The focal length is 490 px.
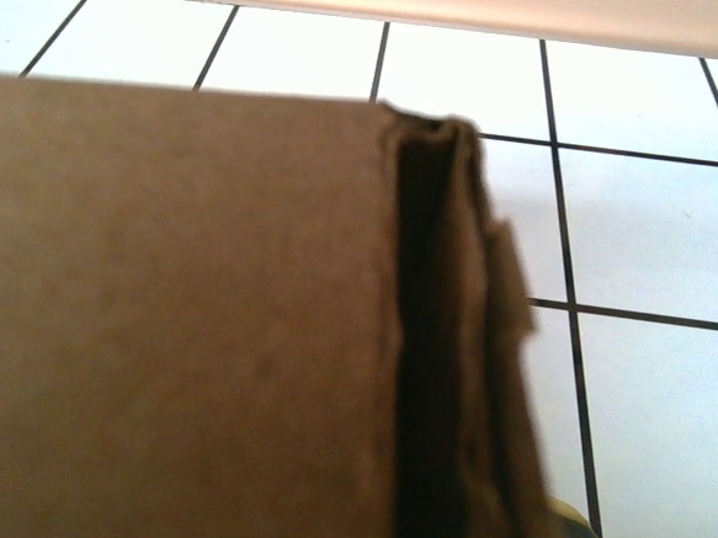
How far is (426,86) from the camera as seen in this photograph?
283 mm

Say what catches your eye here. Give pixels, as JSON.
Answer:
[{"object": "cardboard", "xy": [184, 339]}]

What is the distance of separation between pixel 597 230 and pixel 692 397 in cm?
8.2

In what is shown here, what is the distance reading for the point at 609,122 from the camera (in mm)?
272

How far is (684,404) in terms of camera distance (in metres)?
0.184

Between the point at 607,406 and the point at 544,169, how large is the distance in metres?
0.123

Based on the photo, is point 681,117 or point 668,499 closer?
point 668,499

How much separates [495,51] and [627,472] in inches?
9.74

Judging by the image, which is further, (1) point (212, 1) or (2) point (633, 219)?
(1) point (212, 1)

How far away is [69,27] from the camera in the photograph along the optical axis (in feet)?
0.995

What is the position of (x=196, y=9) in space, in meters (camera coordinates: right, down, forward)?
(-0.106, -0.169, 0.319)

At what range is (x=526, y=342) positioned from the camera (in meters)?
0.196

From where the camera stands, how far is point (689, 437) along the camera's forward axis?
177 millimetres

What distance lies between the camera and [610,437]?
0.176 m

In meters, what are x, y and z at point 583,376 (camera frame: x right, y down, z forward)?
(0.088, 0.042, 0.189)

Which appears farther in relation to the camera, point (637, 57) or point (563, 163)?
point (637, 57)

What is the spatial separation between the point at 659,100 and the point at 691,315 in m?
0.146

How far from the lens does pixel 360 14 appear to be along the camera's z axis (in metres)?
0.329
